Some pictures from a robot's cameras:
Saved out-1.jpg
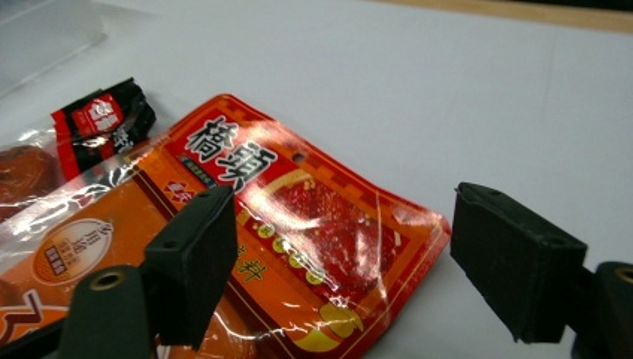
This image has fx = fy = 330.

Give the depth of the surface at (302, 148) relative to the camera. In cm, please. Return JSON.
{"answer_cm": 19.2}
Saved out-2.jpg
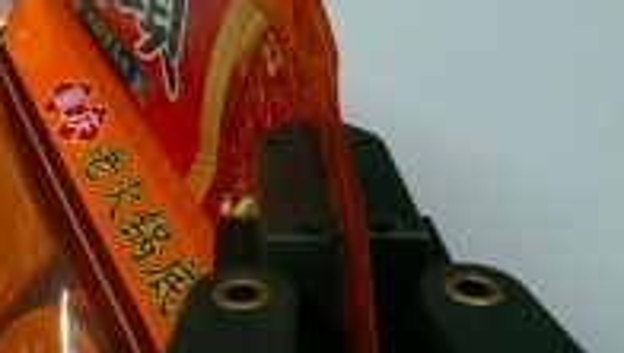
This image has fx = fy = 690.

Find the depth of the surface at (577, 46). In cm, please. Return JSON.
{"answer_cm": 29.6}
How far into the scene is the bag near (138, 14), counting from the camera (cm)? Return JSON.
{"answer_cm": 18.2}
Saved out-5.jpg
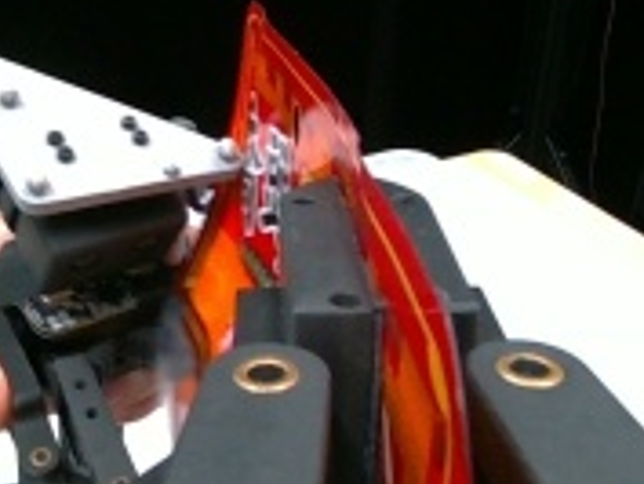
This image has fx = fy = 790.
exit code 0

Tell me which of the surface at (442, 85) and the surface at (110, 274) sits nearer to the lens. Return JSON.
{"answer": "surface at (110, 274)"}
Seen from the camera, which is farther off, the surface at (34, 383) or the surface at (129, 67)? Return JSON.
{"answer": "surface at (129, 67)"}
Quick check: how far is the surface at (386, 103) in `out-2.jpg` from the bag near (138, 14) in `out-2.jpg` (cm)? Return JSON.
{"answer_cm": 12.6}
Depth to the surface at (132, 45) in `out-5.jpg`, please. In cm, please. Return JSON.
{"answer_cm": 124.7}
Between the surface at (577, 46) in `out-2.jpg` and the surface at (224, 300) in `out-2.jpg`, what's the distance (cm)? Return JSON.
{"answer_cm": 26.4}
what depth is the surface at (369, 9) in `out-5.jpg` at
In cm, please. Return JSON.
{"answer_cm": 146.2}
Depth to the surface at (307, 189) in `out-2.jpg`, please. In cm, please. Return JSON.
{"answer_cm": 9.0}
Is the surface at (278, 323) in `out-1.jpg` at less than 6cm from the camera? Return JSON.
{"answer": false}
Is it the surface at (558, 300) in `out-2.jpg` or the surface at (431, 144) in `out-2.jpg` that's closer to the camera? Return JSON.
{"answer": "surface at (558, 300) in `out-2.jpg`"}
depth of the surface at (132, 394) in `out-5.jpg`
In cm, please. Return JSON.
{"answer_cm": 24.2}
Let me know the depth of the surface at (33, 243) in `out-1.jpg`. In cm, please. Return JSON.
{"answer_cm": 16.1}
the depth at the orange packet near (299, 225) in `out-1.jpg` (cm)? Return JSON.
{"answer_cm": 15.7}
